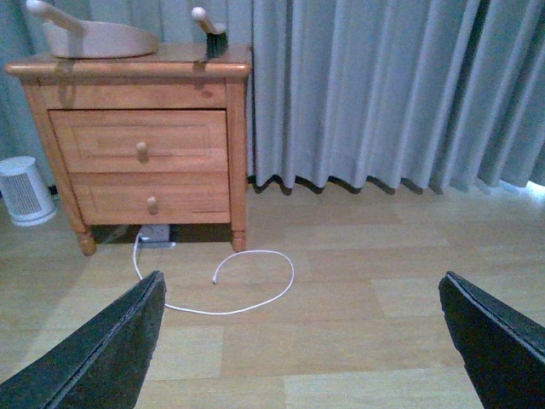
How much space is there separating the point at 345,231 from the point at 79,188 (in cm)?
76.6

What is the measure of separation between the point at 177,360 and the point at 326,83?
2.693ft

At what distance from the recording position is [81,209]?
85.8cm

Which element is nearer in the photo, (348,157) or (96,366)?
(96,366)

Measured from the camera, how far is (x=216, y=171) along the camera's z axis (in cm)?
83.3

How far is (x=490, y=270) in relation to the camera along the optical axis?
0.941 m

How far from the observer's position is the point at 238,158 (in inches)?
32.24

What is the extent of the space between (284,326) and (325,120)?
621 millimetres

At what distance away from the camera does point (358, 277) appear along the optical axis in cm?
90.9

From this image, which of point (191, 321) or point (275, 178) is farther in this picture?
point (275, 178)

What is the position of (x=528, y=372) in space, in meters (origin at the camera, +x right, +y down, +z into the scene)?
(0.053, 0.034, 0.070)

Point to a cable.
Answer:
(226, 313)

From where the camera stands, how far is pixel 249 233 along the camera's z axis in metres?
1.074

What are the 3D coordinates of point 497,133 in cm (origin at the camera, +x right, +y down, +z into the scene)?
(75.6, -25.3, 112.8)

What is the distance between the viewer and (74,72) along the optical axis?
0.691 m

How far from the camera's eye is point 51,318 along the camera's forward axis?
0.759 meters

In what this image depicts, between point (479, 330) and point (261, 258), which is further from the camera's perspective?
point (261, 258)

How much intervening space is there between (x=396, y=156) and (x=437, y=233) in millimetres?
284
